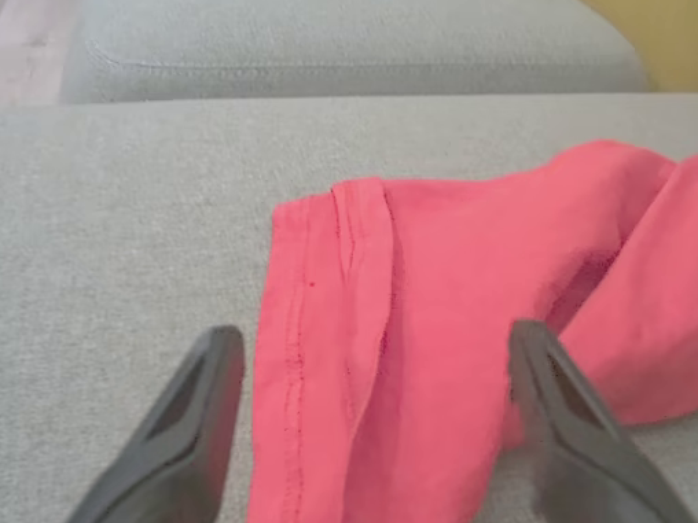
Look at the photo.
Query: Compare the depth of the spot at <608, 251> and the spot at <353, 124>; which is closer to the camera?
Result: The spot at <608, 251>.
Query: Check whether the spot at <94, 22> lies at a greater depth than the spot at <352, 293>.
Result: Yes.
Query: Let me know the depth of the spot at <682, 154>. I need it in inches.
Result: About 14.8 inches.
